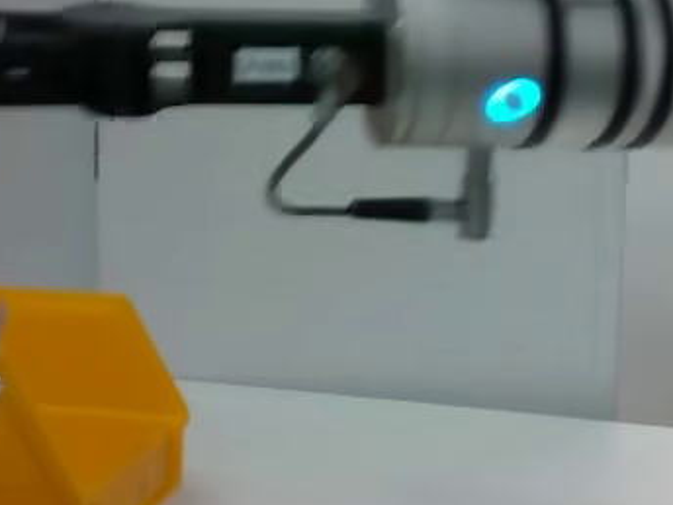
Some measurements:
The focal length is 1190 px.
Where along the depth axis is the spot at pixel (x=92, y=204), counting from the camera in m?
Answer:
0.936 m
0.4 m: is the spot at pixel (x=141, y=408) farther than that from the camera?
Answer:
yep
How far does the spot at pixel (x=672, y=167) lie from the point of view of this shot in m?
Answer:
2.552 m
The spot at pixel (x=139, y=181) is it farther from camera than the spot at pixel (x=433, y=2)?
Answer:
yep
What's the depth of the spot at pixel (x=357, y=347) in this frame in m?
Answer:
0.913 m
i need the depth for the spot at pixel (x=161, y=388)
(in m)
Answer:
0.609 m
